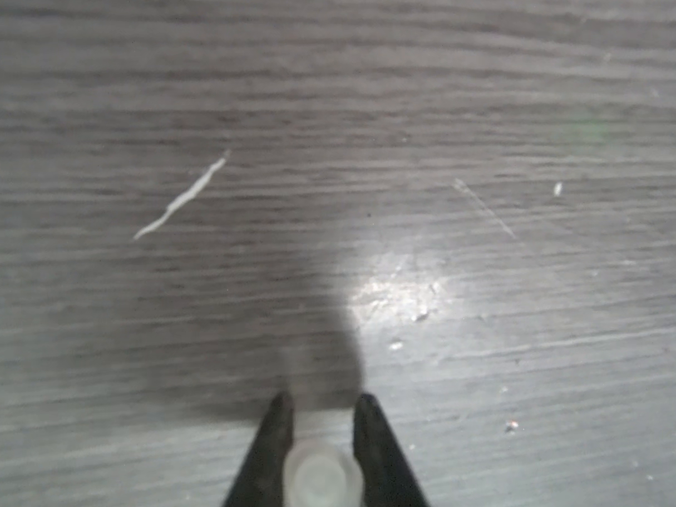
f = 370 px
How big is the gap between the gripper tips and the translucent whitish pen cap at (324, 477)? 18 mm away.
